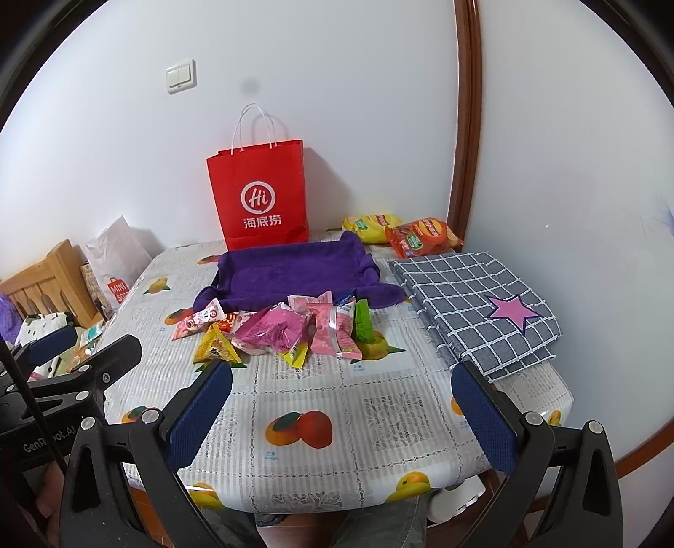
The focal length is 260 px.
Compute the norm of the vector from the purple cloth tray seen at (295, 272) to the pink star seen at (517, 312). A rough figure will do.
about 46 cm

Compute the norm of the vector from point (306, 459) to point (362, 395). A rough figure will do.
about 11 cm

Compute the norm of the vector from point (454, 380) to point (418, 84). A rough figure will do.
about 75 cm

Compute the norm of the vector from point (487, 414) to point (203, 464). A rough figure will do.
about 32 cm

